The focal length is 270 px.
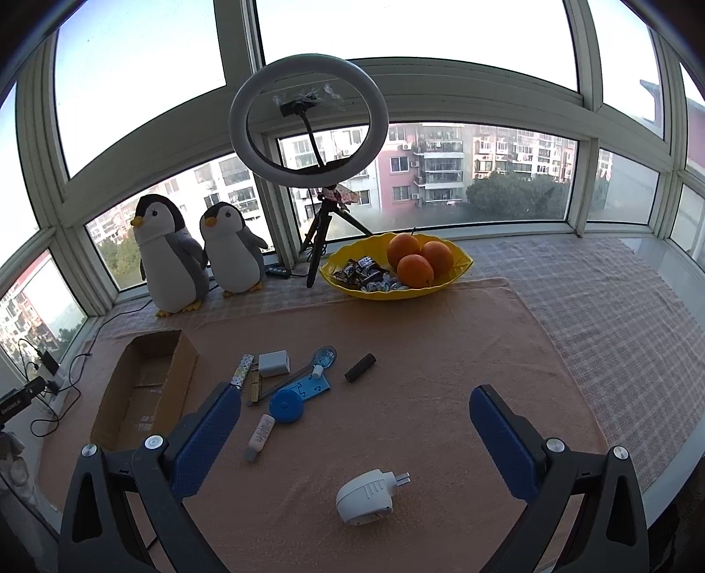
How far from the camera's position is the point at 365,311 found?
1.661 ft

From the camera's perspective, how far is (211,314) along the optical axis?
56.4 cm

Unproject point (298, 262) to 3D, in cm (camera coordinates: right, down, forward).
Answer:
(-13.9, -10.9, 67.0)

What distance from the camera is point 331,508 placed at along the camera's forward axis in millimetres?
254

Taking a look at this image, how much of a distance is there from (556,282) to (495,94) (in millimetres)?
440

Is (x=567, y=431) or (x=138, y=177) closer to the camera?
(x=567, y=431)

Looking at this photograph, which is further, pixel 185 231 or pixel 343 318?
pixel 185 231

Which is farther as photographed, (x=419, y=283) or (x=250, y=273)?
(x=250, y=273)

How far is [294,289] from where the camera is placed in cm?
59.2

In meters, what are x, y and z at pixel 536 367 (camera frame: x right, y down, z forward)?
(0.287, 0.096, 0.353)

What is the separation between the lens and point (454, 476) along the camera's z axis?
10.38 inches

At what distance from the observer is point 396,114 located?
448mm

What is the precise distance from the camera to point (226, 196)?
22.39 inches

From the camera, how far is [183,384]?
395 millimetres

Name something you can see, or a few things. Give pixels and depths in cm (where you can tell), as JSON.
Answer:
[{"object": "blue round tape measure", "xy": [285, 406], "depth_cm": 35.5}, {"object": "white charger cube", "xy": [274, 362], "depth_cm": 40.9}, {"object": "patterned stick", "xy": [243, 369], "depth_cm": 42.2}, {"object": "empty cardboard box", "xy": [146, 388], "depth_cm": 40.6}, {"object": "tripod", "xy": [309, 124]}, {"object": "white tube", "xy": [260, 437], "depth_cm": 32.0}]

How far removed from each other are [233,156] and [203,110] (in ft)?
0.475

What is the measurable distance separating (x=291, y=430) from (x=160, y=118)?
65.5 centimetres

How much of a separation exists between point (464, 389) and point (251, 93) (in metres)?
0.524
